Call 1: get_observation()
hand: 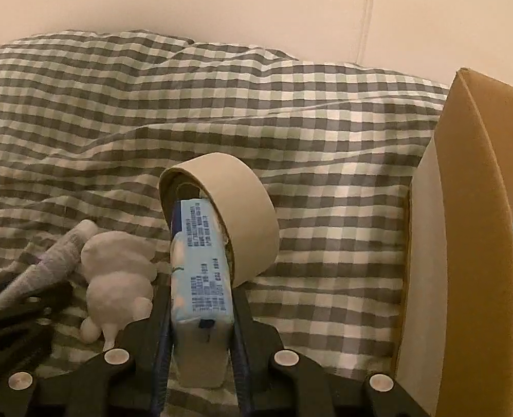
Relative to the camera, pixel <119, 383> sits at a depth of 65 mm.
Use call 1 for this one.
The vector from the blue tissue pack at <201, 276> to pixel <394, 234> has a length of 148 mm.
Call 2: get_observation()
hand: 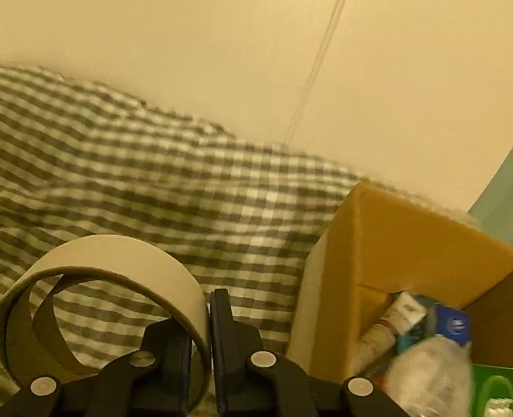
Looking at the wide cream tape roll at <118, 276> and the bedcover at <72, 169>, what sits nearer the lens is the wide cream tape roll.
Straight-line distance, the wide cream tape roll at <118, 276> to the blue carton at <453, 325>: 284 mm.
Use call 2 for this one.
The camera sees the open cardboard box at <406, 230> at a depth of 223 mm.
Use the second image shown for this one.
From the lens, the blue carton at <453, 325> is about 234 mm away.
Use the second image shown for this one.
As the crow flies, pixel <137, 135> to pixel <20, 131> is 128 mm.
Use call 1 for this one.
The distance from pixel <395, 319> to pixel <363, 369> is 37 mm.
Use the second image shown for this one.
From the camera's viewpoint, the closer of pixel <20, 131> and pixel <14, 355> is pixel <14, 355>.
